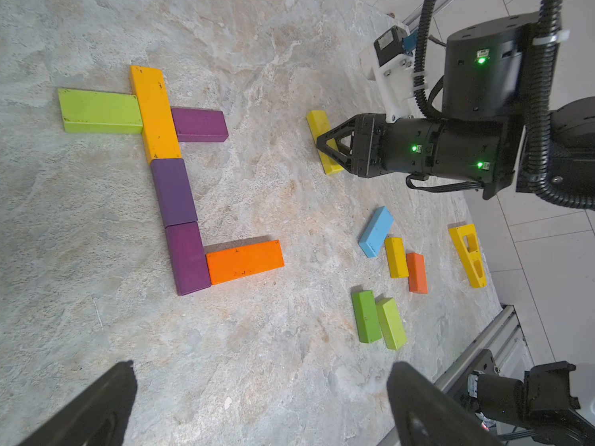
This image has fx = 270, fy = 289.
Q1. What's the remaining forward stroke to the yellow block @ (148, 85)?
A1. around 8.6 inches

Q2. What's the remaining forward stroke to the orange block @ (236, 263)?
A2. around 6.0 inches

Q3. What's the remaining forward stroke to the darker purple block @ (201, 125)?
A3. around 8.9 inches

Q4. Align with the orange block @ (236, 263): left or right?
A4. left

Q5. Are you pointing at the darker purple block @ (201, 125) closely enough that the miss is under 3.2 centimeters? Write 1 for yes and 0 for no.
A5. 0

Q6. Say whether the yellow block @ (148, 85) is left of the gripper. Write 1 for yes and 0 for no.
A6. 1

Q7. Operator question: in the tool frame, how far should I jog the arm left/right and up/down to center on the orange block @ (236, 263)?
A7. left: 1.1 inches and down: 2.6 inches

